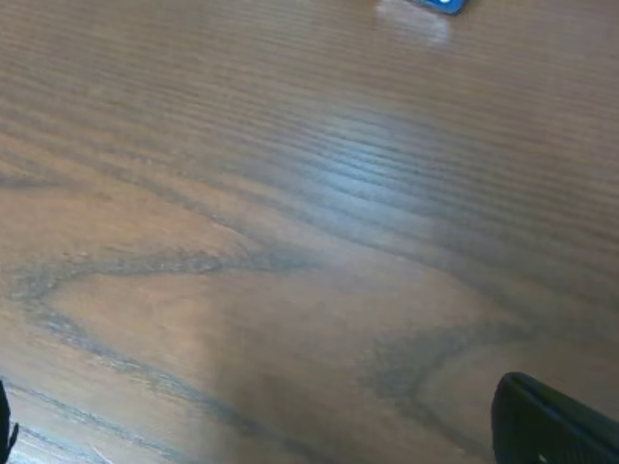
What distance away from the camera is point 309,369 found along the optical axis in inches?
6.94

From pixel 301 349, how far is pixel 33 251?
0.112 m

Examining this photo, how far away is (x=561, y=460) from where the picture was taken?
82mm

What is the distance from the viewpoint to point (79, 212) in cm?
19.4

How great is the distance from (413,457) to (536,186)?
4.66 inches

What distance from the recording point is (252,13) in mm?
247

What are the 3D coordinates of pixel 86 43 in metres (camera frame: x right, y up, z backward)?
(-0.109, 0.093, -0.232)

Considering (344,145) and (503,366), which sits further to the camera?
(344,145)

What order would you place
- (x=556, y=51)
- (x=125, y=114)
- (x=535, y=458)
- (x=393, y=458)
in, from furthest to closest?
1. (x=556, y=51)
2. (x=125, y=114)
3. (x=393, y=458)
4. (x=535, y=458)

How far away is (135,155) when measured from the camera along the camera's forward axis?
0.207 meters

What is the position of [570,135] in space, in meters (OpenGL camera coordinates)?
(0.110, 0.041, -0.228)

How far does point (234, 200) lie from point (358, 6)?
12.5 cm

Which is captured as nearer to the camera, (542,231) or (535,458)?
(535,458)

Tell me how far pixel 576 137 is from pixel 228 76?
154mm

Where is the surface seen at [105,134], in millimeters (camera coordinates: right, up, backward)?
(-91, 43, -211)

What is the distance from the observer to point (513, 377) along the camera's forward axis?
3.80 inches

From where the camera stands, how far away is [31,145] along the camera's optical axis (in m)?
0.206

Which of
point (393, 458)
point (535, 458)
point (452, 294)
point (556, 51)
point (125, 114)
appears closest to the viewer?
point (535, 458)

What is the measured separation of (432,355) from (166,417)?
0.095 meters

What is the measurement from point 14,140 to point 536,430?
219mm

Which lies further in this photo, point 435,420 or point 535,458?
point 435,420

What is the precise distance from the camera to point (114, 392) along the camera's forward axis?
0.546 feet

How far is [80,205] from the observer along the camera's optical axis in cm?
19.5
